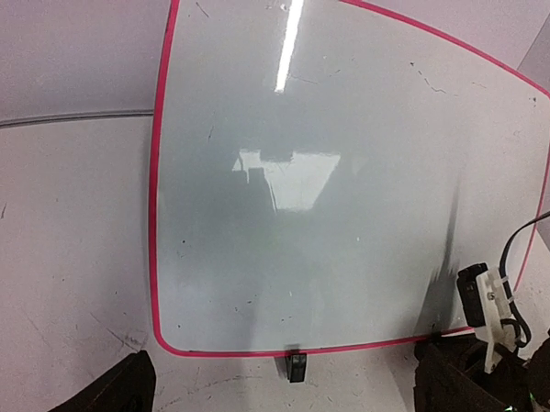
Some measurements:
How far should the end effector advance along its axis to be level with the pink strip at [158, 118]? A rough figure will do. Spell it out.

One hundred thirty-nine millimetres

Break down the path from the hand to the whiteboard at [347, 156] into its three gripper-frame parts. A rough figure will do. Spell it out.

Right by forty-five millimetres, up by twenty-nine millimetres and forward by one hundred sixty-one millimetres

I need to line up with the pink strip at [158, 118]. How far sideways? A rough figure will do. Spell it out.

Left by eighty-seven millimetres

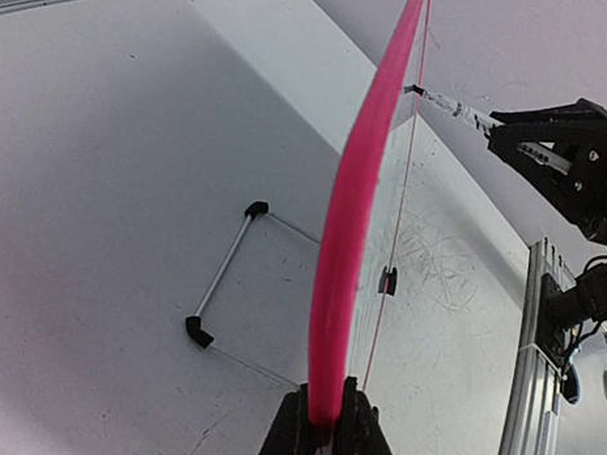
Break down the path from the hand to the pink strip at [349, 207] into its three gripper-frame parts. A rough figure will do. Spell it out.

Right by three millimetres, up by fifty-five millimetres and back by four millimetres

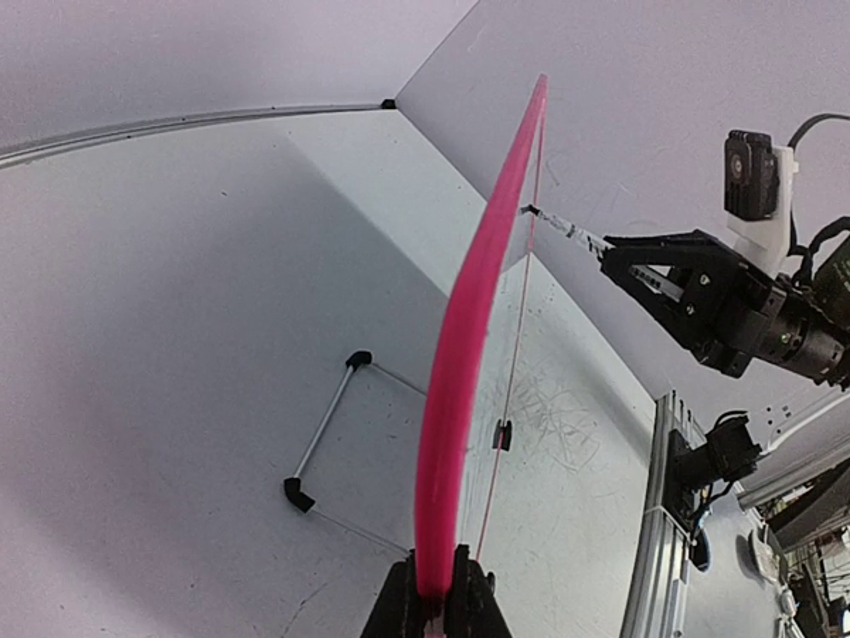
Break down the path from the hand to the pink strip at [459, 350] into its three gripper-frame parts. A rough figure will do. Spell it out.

Right by three millimetres, up by fifty-five millimetres and back by two millimetres

